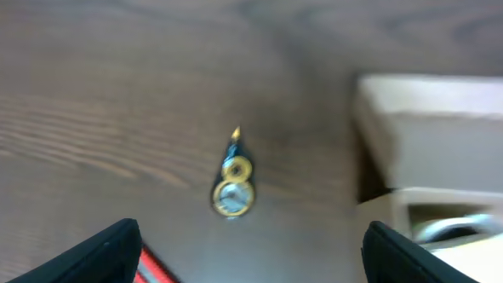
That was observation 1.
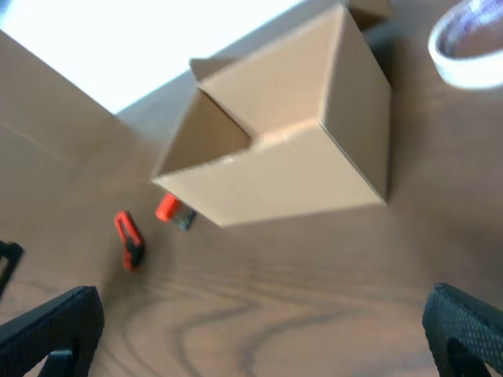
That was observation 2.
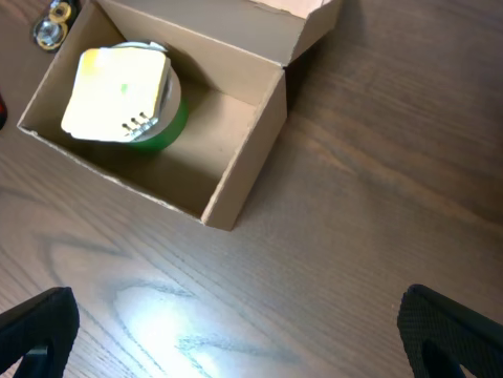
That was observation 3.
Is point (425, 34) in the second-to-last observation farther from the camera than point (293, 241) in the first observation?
yes
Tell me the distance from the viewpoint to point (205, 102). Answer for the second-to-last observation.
around 0.40 m
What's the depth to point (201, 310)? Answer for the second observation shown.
around 0.34 m
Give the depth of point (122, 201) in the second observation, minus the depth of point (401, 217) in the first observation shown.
0.43 m
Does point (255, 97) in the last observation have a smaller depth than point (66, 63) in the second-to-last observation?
yes
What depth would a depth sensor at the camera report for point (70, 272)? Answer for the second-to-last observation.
around 0.60 m
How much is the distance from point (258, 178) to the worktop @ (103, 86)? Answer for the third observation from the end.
around 0.23 m
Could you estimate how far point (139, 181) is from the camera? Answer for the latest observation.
around 0.36 m
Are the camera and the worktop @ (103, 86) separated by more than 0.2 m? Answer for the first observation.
yes
